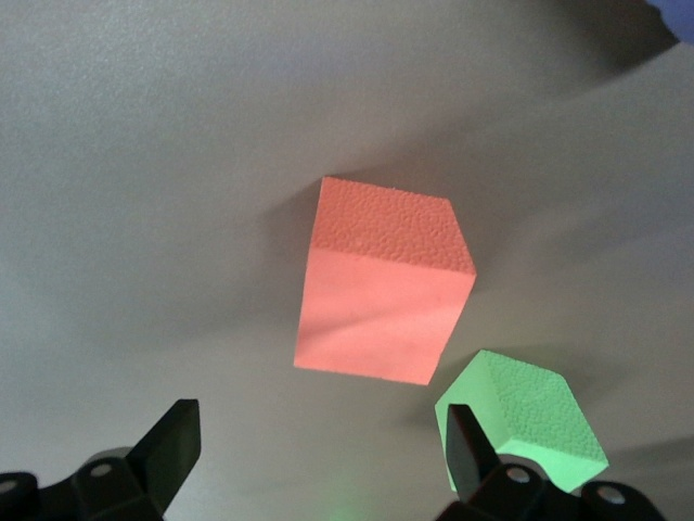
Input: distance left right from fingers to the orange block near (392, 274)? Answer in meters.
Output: right: 0.025
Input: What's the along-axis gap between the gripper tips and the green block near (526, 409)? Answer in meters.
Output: 0.059
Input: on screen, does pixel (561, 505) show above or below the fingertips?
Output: below
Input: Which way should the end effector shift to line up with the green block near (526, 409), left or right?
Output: right
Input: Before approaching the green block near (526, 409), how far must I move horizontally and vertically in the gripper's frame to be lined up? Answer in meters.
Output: right: 0.105, down: 0.021
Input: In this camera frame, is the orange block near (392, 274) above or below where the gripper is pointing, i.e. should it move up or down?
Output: up
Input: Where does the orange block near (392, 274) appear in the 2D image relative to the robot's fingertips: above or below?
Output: above
